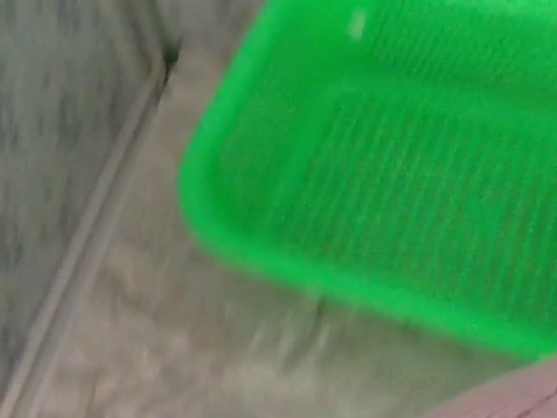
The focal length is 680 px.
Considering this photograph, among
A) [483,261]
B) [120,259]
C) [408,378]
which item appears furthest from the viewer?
[120,259]

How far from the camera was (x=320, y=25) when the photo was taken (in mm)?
538

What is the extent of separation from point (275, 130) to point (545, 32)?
0.202 m

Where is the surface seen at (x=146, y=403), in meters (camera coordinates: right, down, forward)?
(-0.090, 0.132, 0.452)

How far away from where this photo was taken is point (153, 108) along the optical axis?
2.065 feet

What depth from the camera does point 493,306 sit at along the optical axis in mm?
464

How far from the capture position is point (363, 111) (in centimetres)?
56.4

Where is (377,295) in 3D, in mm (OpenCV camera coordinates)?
(55, 49, 377)

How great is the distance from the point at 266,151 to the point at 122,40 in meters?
0.194

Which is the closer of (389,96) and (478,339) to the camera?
(478,339)

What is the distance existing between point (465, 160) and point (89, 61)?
31.1cm

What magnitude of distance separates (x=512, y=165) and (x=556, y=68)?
74mm

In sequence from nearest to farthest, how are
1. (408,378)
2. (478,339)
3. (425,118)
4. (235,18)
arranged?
(478,339)
(408,378)
(425,118)
(235,18)

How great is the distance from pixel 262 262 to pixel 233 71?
0.149m

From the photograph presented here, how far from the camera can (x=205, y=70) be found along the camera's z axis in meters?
0.616

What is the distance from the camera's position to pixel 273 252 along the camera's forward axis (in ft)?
1.319

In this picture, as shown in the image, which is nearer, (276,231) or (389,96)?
(276,231)

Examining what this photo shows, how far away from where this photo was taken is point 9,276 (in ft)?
1.638

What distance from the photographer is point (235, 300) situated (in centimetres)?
48.8

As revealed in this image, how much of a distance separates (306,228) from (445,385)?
0.500 ft

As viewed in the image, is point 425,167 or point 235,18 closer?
point 425,167

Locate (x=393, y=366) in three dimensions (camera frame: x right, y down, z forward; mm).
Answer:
(77, 106, 451)

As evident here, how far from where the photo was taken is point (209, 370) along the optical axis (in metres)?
0.461
